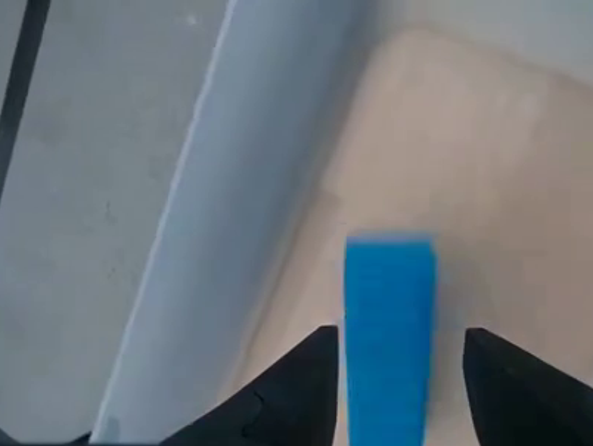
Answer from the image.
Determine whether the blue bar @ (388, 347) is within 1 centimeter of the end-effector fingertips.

No

